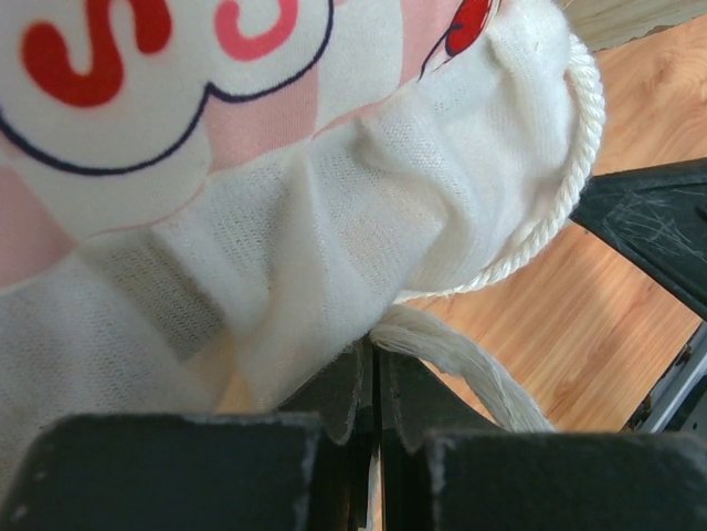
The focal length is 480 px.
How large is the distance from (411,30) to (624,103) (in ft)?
1.014

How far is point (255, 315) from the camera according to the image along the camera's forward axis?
0.079 metres

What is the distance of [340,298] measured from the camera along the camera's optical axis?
82 millimetres

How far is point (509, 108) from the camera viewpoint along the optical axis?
0.093m

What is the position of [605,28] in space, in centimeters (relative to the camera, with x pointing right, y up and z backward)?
(6.2, 5.8, -11.3)

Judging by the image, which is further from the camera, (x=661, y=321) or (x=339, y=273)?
(x=661, y=321)

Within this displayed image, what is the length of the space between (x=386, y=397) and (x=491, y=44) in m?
0.067

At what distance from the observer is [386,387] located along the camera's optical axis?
90 millimetres

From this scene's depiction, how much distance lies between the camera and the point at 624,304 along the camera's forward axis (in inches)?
13.04

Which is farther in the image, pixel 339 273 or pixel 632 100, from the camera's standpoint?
pixel 632 100

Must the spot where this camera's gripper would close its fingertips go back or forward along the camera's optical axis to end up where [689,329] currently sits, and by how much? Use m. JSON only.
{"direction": "forward", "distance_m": 0.227}

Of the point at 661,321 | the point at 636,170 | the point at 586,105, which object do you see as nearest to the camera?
the point at 586,105

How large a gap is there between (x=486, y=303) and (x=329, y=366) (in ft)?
0.623

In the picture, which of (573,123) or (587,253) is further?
(587,253)

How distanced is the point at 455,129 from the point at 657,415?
390mm

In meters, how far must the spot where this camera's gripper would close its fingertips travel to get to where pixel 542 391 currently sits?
0.200

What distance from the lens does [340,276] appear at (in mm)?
81

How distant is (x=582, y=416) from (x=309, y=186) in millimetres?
321

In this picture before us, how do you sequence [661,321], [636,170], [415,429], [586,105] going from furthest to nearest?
[661,321]
[636,170]
[586,105]
[415,429]

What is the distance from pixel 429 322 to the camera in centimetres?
10.5

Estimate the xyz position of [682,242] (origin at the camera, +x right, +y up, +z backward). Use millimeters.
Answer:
(93, 6, -129)

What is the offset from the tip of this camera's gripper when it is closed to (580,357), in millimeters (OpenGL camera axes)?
(147, -44, -165)

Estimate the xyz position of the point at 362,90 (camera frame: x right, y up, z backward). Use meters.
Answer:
(0.001, 0.025, -0.068)

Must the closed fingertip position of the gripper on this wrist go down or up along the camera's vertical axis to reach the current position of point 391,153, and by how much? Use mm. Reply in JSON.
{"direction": "up", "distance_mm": 37}

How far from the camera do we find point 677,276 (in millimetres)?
132

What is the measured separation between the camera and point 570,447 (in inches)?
1.25
